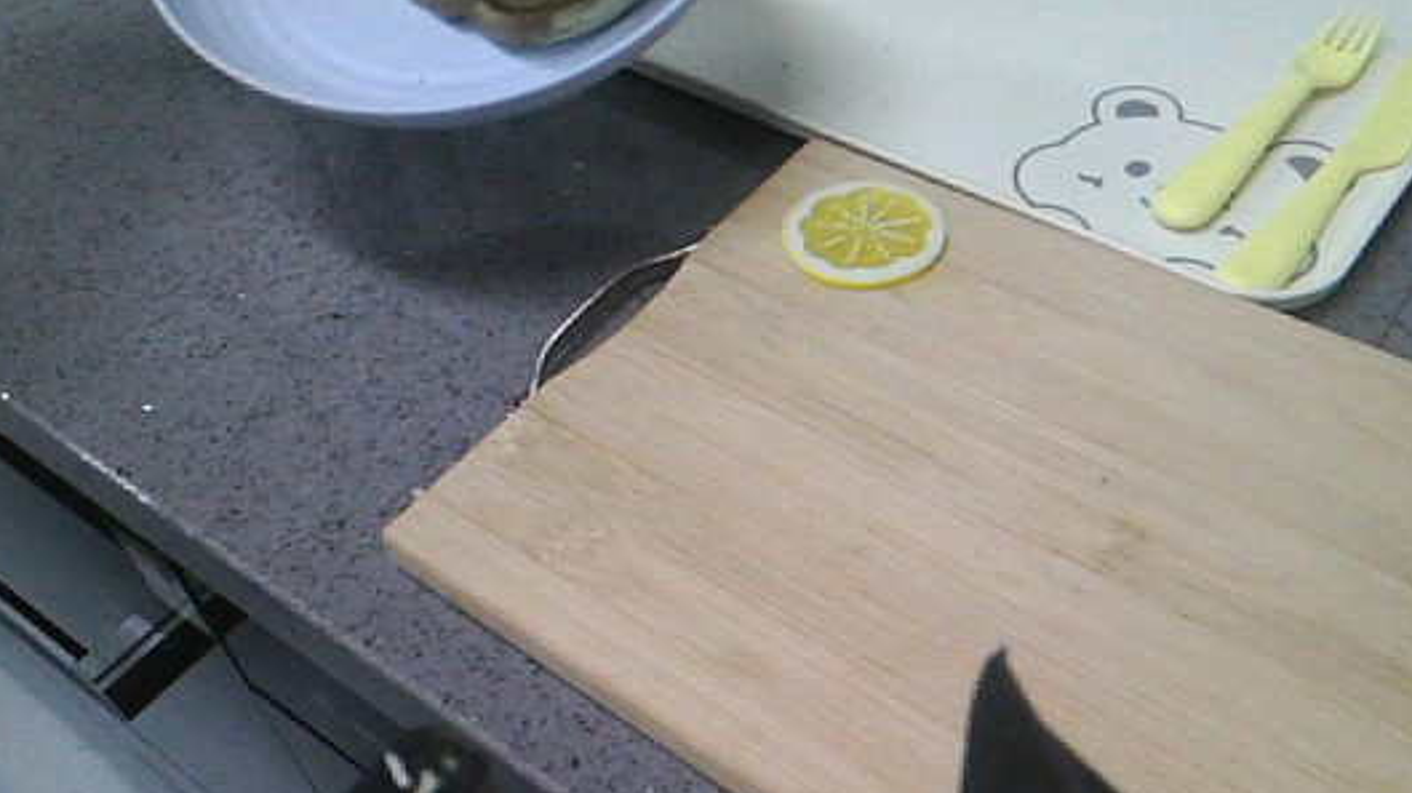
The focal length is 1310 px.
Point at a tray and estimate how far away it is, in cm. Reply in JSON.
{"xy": [1050, 46], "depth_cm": 56.8}
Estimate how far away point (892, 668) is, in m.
0.358
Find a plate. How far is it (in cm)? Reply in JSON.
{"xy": [284, 6], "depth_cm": 49.4}
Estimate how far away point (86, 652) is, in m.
0.689
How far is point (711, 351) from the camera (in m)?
0.444
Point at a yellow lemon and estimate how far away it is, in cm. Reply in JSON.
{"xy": [852, 233], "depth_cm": 47.2}
